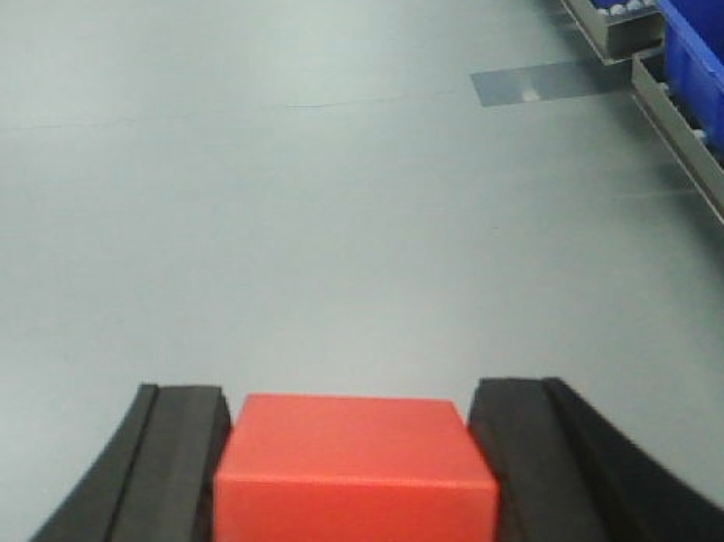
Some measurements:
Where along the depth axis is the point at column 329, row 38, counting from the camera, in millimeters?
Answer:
1686 millimeters
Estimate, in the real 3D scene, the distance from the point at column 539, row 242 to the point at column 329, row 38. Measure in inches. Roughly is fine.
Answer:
26 inches
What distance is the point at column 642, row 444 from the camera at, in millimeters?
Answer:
1182 millimeters
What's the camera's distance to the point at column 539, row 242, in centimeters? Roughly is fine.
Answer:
141 centimeters
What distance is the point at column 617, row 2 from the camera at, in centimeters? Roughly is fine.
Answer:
238 centimeters
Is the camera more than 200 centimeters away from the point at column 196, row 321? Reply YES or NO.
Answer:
NO
